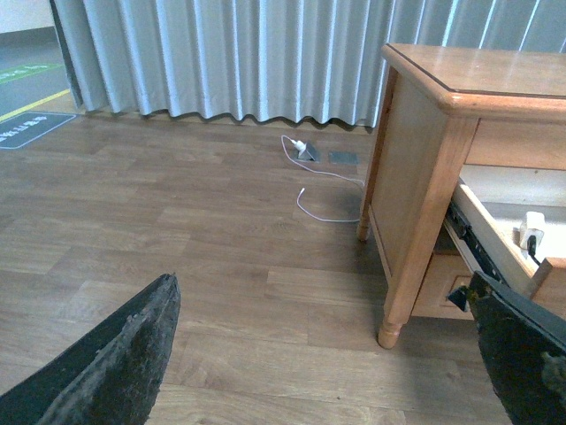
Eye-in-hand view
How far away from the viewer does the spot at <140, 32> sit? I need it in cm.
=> 161.2 cm
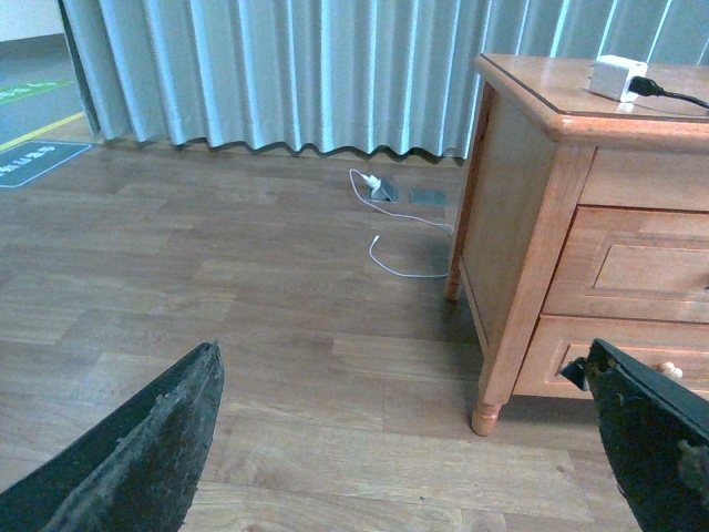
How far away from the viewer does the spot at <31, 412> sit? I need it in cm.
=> 72.6 cm
